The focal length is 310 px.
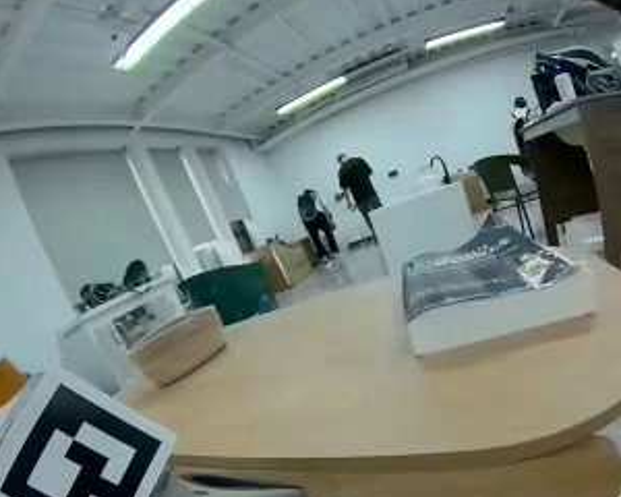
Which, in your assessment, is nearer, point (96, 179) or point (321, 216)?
point (96, 179)

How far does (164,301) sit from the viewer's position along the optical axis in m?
2.482

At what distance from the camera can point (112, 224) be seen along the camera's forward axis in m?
3.158

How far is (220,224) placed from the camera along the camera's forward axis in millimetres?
4558

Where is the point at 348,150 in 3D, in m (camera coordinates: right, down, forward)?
(0.643, -1.712, 5.546)

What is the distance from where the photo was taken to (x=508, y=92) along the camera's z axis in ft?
14.988

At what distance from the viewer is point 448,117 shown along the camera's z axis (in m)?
4.926

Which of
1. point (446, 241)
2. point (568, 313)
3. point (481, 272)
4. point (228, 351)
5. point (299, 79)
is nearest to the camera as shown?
point (568, 313)

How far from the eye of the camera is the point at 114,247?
10.094 feet

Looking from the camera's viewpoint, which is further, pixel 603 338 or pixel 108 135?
pixel 108 135

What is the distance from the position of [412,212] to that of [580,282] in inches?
87.19

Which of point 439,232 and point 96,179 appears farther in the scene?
point 96,179

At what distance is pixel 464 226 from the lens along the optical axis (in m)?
2.241

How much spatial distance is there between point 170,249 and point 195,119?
204.4cm

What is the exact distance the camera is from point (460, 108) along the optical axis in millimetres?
4837

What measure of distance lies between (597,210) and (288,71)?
4.261 metres

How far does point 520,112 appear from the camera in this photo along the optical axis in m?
4.398

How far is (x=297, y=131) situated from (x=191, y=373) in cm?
574.8

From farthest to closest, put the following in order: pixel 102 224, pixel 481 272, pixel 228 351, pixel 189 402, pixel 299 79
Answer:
1. pixel 299 79
2. pixel 102 224
3. pixel 228 351
4. pixel 189 402
5. pixel 481 272

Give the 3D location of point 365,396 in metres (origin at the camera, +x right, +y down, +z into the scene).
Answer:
(0.049, 0.127, 0.247)

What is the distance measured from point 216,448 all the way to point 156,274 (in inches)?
139.65

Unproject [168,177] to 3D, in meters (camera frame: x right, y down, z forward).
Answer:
(-1.847, -1.006, 4.098)

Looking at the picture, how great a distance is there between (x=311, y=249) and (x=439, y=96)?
3.286 metres
